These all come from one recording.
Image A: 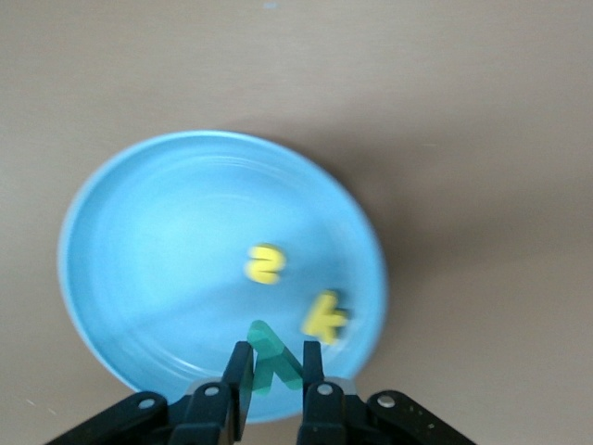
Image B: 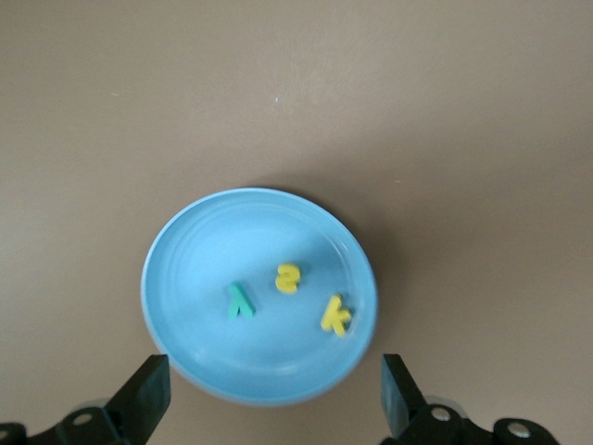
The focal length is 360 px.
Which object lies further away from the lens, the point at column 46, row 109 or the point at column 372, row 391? The point at column 372, row 391.
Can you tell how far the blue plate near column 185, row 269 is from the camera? About 12.4 in.
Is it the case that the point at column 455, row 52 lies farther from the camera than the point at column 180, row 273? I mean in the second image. Nope.
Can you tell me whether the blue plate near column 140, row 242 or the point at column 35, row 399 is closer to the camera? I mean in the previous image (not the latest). The blue plate near column 140, row 242.
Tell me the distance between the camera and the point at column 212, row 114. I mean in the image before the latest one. About 8.3 in.
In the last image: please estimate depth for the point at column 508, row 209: About 11.6 in.
